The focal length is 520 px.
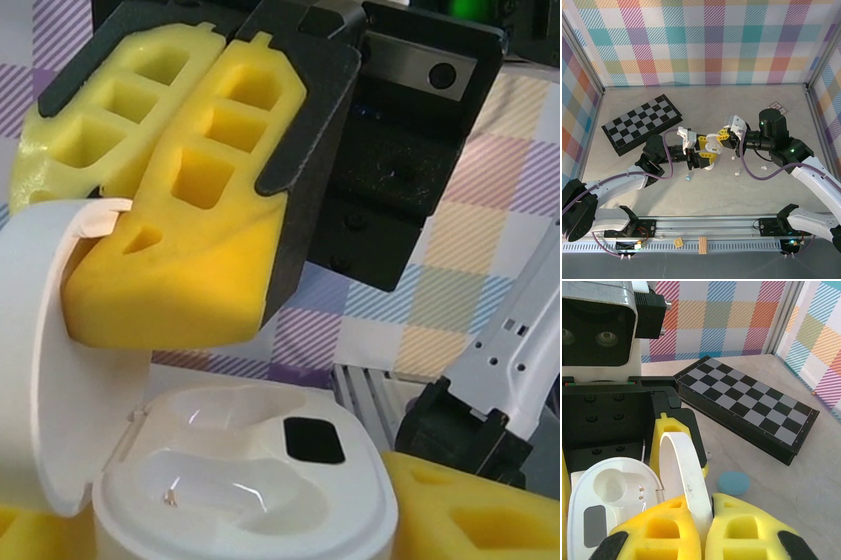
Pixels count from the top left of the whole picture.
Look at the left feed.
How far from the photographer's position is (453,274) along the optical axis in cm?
71.4

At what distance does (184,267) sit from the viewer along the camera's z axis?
7.3 centimetres

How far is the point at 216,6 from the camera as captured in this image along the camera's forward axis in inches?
4.58

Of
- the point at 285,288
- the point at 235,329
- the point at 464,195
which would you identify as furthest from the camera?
the point at 464,195

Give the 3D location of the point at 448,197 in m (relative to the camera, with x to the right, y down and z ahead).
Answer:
(0.213, -0.105, 0.677)

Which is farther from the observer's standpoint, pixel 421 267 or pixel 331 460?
pixel 421 267

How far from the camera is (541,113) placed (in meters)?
0.65

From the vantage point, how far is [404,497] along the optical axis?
0.07 m

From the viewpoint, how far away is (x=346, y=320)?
2.398ft

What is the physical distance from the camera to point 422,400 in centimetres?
40.9

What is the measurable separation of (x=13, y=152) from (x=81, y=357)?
674 mm

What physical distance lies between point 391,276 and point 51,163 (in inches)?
3.80

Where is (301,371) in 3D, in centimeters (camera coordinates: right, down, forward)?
(2.9, 13.4, 75.5)

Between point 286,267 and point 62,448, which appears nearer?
point 62,448

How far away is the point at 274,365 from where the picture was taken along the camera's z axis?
75.0 cm

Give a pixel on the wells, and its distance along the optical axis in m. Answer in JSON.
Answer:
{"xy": [235, 475], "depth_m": 0.067}

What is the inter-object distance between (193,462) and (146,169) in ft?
0.15
